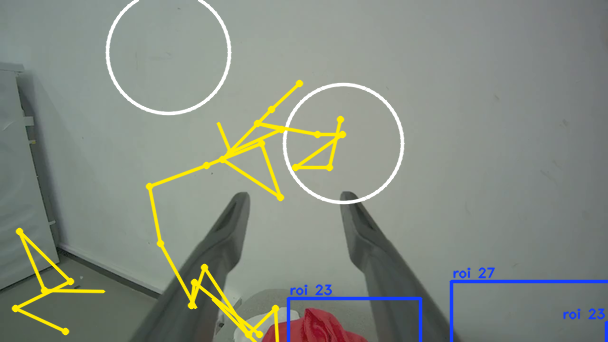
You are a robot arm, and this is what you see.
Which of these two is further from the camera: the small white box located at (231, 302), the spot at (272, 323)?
small white box located at (231, 302)
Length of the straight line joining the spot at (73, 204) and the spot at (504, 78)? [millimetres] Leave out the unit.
1604
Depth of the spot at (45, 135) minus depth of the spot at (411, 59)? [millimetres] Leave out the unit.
587
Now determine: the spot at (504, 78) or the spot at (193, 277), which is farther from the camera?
spot at (504, 78)
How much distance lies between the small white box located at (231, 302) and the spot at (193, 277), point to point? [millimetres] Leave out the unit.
828
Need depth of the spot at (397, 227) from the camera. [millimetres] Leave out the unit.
530
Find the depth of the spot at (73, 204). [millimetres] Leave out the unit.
1060
